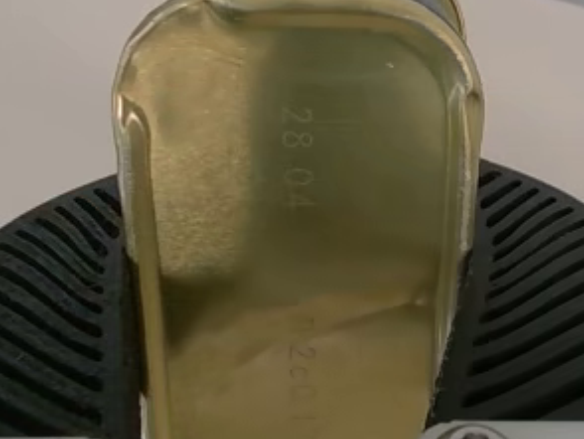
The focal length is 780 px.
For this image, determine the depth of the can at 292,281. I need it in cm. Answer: 10.1
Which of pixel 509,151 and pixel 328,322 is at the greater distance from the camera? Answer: pixel 509,151
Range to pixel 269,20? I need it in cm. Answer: 9.0
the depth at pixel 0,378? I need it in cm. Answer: 8.5
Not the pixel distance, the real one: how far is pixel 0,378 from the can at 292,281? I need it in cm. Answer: 3.6
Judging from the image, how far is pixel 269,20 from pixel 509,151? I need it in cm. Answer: 27.7
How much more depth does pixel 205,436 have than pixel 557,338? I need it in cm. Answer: 2.6
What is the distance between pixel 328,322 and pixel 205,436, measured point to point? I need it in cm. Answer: 2.4
